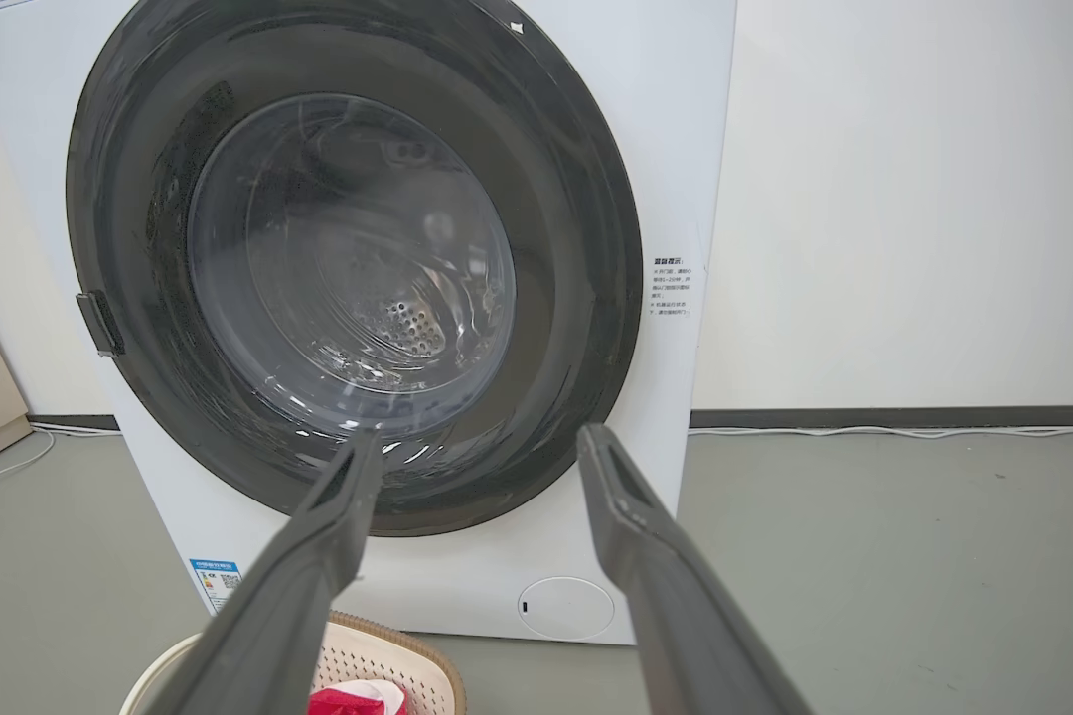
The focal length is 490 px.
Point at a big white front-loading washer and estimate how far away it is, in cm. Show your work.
Position in the image: (374, 192)
Endpoints: (79, 321), (699, 321)
Apparent size = 699 − 79 = 620 px
Physical size ≈ 54.4 cm
Depth = focal length × physical size / apparent size = 490 × 54.4 / 620 = 43.0 cm
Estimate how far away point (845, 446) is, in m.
0.95
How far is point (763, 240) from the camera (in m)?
0.86
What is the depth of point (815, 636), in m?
0.59
